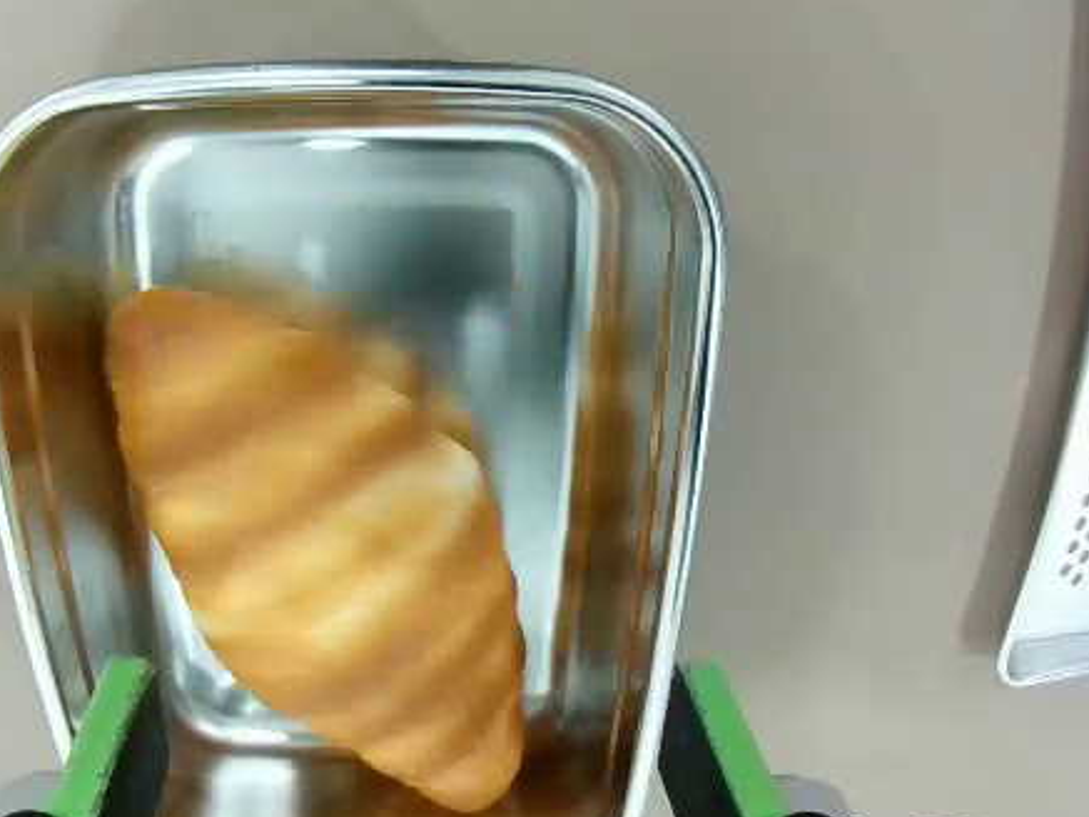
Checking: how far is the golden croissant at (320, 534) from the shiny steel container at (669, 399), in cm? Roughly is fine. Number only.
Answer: 7
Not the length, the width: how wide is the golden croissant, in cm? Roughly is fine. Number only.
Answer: 7
